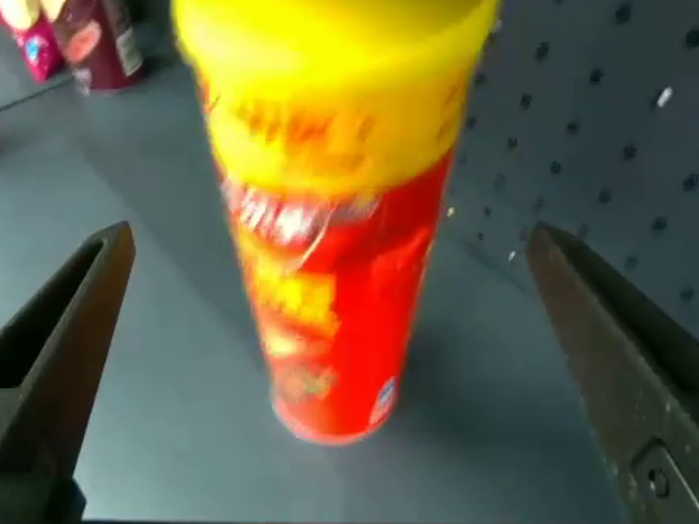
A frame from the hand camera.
Input: What is the direct line distance between the can at pixel (337,242) and the spot at pixel (237,334)? I need it in metres. Just the number.
Output: 0.181
Input: how far the spot at pixel (5,477) from the spot at pixel (568,203)
I need it in metres. Just the number.
Output: 0.274
Input: What's the distance from my viewpoint to the can at pixel (337,242)? I need it in metres. Just the number.
Output: 0.137
